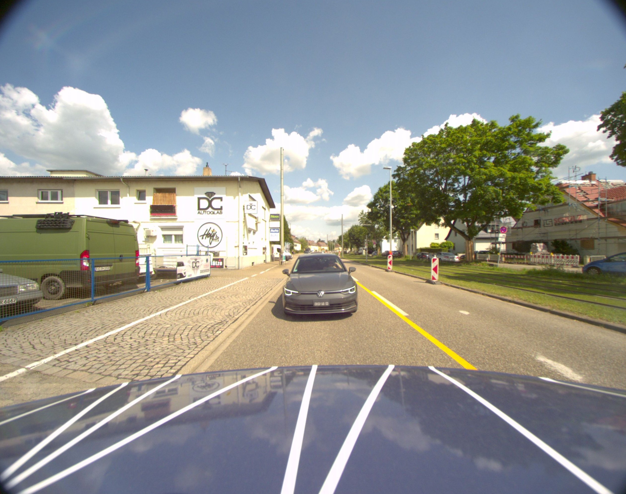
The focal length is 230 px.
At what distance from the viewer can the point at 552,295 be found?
828cm

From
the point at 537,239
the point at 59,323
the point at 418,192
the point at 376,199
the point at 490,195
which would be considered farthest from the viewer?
the point at 376,199

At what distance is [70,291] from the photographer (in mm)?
6684

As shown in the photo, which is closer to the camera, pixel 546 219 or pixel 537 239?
pixel 546 219

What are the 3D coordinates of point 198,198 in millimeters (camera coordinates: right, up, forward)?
(-8948, 3745, 17987)

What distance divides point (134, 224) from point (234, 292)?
14742 millimetres

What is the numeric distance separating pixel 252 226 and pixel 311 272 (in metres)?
14.1

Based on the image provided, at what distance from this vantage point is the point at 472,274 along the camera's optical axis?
50.4 feet

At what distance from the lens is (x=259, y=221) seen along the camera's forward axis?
855 inches

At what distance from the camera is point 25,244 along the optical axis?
6716 mm

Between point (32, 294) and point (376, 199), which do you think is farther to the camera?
point (376, 199)

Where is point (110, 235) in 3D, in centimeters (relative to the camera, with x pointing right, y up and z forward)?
(-675, 38, 766)

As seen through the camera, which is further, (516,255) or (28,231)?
(516,255)

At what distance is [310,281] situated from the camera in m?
5.56

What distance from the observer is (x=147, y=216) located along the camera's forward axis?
18081mm

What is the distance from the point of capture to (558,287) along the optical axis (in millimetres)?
9880

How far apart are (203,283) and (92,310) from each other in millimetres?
5095

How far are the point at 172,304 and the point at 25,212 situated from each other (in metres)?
22.2

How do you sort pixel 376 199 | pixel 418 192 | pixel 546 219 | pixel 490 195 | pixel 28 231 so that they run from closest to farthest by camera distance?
pixel 28 231 → pixel 490 195 → pixel 418 192 → pixel 546 219 → pixel 376 199

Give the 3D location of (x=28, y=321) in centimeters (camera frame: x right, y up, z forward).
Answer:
(-581, -153, 465)

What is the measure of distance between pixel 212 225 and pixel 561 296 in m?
19.9

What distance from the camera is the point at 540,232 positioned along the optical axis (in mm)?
29238

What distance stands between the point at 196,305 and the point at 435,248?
46.5m
